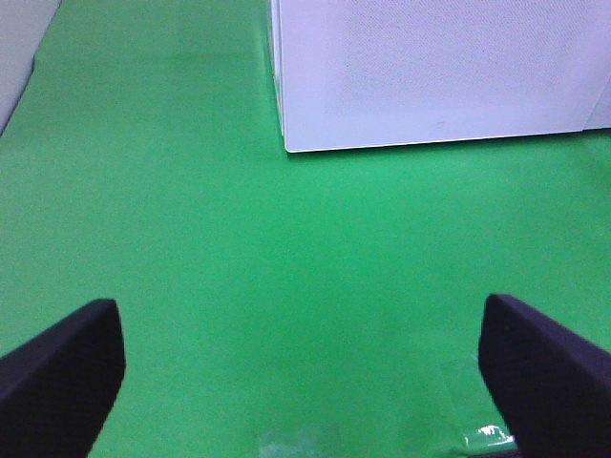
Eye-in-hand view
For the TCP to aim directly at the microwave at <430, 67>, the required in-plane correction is 5.2 inches to the right and 1.4 inches up.
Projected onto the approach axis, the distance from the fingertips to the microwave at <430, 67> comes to 15.5 inches.
